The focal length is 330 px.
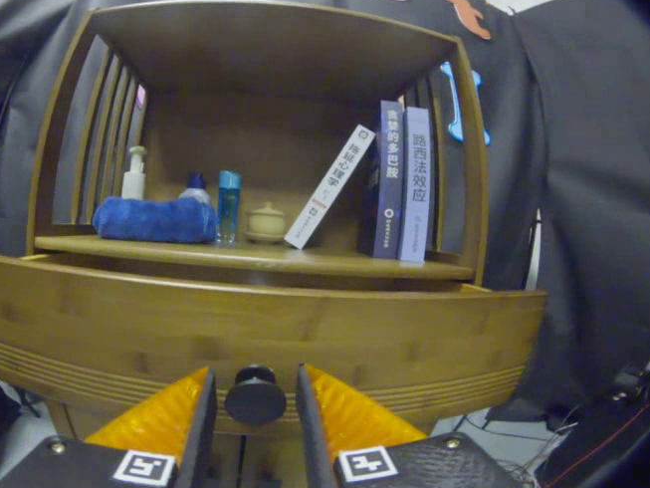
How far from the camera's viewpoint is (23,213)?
477 mm

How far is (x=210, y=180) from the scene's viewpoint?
0.63 m

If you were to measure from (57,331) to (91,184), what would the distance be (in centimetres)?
37.3

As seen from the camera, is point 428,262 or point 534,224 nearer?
point 428,262

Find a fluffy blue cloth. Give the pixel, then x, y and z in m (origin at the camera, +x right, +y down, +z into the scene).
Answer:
(153, 220), at (-0.218, -0.036, 0.377)

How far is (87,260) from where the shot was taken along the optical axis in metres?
0.29

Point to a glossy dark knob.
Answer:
[254, 395]

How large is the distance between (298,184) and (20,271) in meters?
0.59

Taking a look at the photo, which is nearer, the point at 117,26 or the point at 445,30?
the point at 117,26

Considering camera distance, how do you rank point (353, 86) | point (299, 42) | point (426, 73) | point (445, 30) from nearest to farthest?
1. point (299, 42)
2. point (426, 73)
3. point (353, 86)
4. point (445, 30)

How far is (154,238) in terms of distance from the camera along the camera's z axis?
1.257ft

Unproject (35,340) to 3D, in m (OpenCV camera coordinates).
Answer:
(-0.159, 0.064, 0.122)

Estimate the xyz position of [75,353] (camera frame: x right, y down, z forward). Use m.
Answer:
(-0.131, 0.069, 0.128)

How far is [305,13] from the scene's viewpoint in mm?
342

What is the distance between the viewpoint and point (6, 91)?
1.283 feet

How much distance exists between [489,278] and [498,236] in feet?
0.48

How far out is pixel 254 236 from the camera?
56.4 centimetres

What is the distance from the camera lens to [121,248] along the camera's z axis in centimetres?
29.1

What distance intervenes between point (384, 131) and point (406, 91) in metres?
0.21
